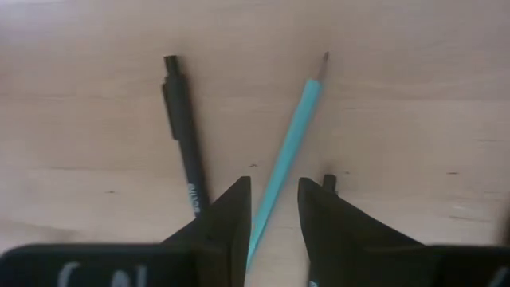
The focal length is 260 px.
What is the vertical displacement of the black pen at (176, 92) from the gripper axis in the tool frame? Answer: up by 3.5 cm
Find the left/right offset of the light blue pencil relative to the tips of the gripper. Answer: right by 1.3 cm
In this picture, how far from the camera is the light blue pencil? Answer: 12.1 cm
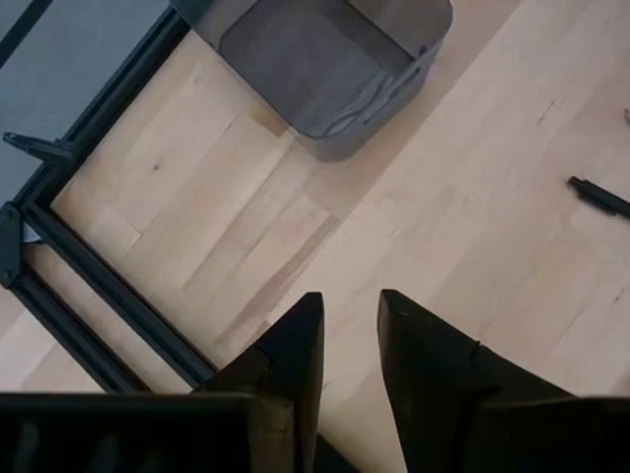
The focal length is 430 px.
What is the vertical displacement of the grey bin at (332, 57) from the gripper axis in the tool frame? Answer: up by 8.0 cm
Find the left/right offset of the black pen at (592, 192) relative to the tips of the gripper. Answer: right by 21.2 cm
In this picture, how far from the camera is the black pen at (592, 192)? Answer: 32.3 cm
